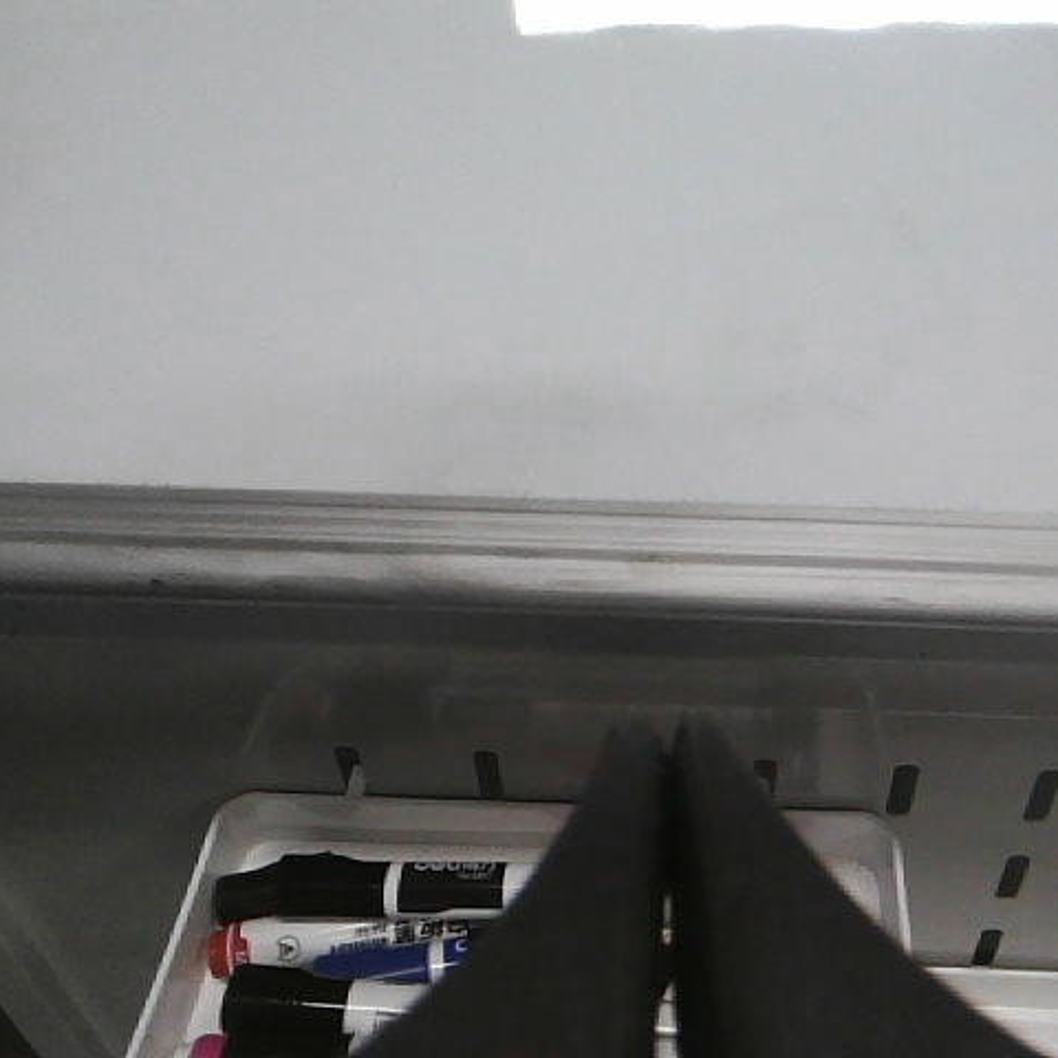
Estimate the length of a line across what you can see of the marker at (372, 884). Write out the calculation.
Real size ≈ 1.4 cm
Edge pixels: (372, 863), (374, 915)
Apparent size = √((374 - 372)² + (915 - 863)²) = 52 px
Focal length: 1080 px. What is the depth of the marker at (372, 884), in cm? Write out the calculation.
Distance from the camera = focal length · real size / apparent size = 1080 · 1.4 / 52 = 29.1 cm
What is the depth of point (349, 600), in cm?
19.9
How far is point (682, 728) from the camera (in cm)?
11.0
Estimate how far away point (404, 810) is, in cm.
32.7
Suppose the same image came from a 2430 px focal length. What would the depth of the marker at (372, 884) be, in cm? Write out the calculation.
Distance from the camera = focal length · real size / apparent size = 2430 · 1.4 / 52 = 65.4 cm
